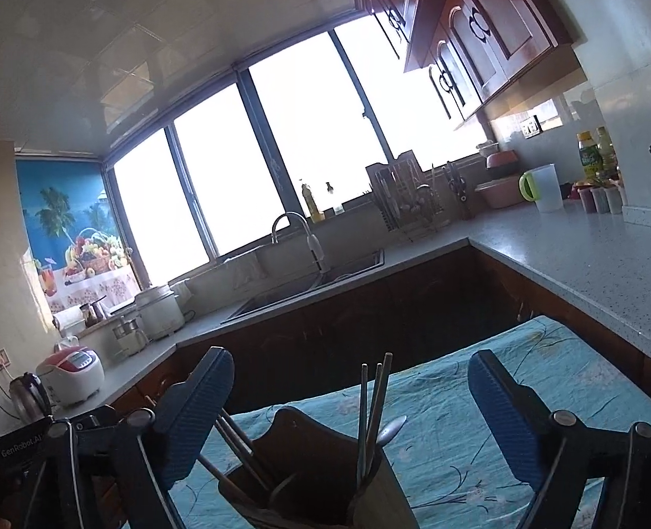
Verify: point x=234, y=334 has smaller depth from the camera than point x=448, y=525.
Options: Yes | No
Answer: No
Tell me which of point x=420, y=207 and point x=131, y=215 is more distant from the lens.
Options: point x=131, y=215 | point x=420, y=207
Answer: point x=131, y=215
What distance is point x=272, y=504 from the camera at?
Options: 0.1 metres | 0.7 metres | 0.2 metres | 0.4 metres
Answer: 0.2 metres
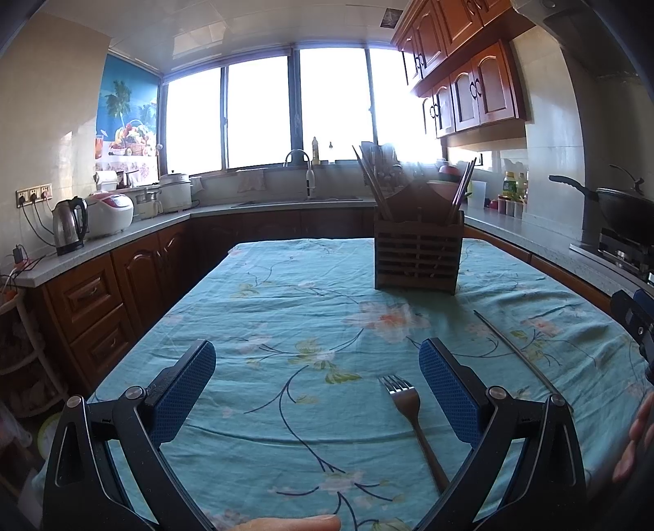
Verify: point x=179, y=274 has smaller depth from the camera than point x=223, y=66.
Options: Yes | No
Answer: Yes
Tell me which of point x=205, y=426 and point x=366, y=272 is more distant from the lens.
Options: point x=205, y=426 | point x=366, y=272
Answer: point x=366, y=272
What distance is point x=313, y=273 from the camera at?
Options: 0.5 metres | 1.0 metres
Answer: 0.5 metres
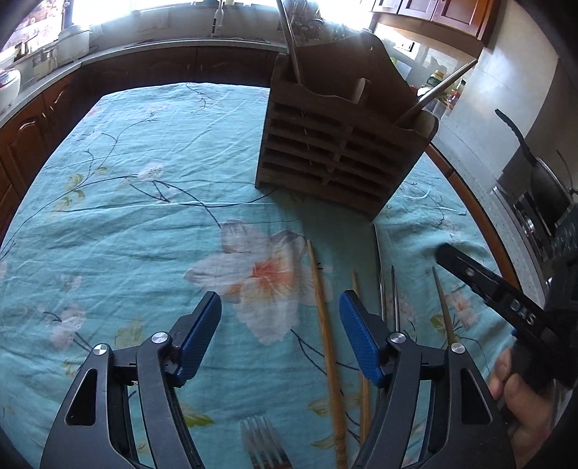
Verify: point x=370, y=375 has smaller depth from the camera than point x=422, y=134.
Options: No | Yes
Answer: Yes
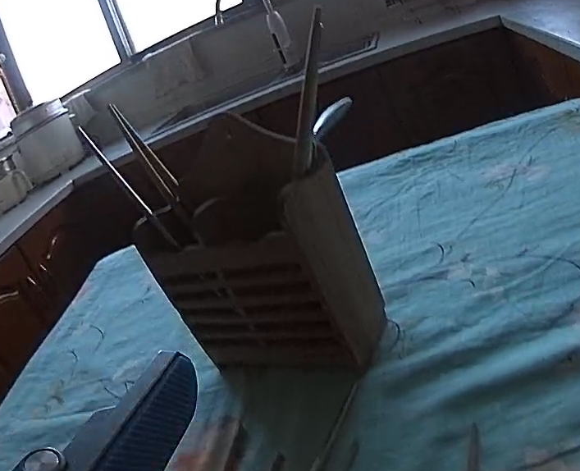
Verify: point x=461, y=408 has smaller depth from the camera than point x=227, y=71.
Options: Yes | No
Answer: Yes
